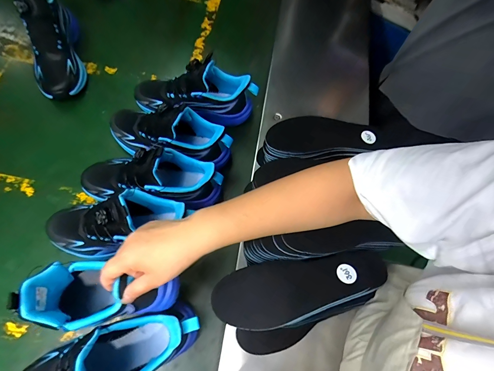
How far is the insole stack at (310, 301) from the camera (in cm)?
36.7
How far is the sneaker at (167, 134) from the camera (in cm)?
51.7
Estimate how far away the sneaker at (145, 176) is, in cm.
47.2
